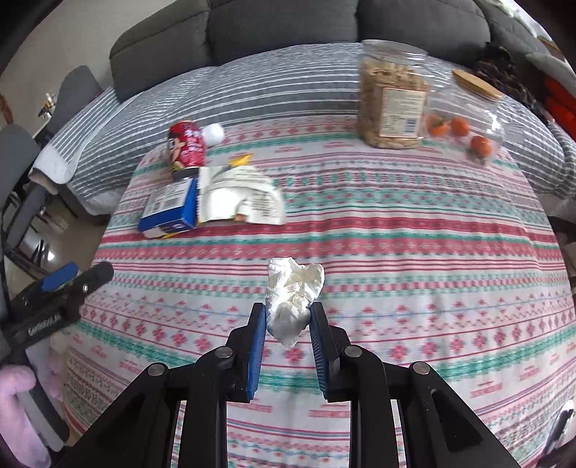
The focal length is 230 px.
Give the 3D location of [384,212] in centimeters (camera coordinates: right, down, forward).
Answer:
(10.2, -2.3, 22.3)

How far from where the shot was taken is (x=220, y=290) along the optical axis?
0.21m

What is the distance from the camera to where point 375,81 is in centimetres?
21.0

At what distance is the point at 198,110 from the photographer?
399mm

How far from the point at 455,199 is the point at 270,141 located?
0.899 ft

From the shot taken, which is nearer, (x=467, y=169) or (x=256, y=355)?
(x=256, y=355)

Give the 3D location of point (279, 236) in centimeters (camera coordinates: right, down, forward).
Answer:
(-0.8, 0.2, 23.2)

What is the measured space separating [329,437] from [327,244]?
6.78 inches

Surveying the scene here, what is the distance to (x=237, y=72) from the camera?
50.3 centimetres

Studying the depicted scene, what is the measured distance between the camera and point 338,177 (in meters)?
0.26

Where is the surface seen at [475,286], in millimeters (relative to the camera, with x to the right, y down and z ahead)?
(181, 46, 158)

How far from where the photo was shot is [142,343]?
0.19m

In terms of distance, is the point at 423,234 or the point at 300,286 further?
the point at 423,234

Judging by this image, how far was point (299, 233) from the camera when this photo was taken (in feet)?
0.75

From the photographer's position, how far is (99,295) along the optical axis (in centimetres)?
23.1

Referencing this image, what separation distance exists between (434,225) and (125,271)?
0.38 meters

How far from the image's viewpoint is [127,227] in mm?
293

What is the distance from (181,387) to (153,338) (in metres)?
0.18

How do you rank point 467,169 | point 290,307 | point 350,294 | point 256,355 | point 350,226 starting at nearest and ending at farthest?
point 256,355
point 290,307
point 350,294
point 350,226
point 467,169

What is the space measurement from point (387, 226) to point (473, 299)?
0.12 m

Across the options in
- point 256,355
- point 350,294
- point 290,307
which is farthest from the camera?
point 350,294

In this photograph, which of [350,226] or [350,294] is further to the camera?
[350,226]

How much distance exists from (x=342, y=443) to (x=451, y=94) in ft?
1.39
